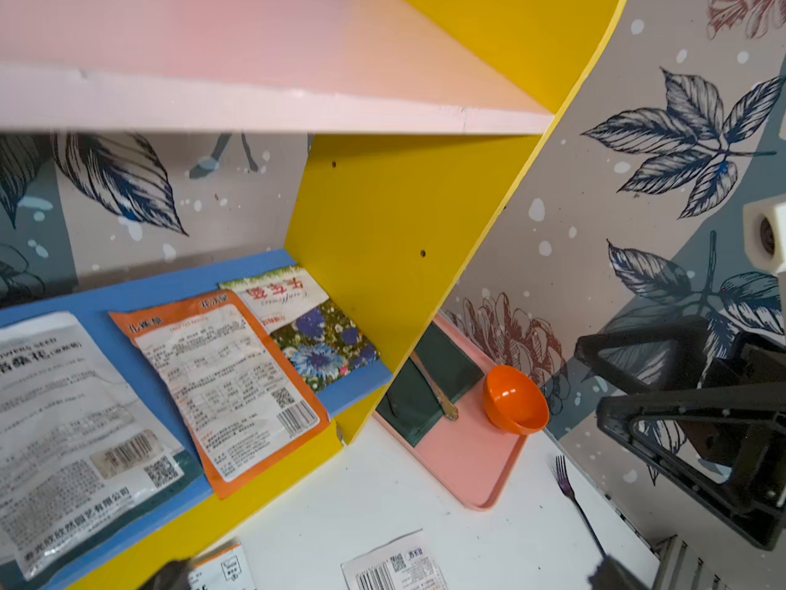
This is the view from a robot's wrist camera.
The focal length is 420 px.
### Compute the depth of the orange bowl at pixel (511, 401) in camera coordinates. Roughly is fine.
0.67 m

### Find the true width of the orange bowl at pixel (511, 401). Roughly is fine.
0.10 m

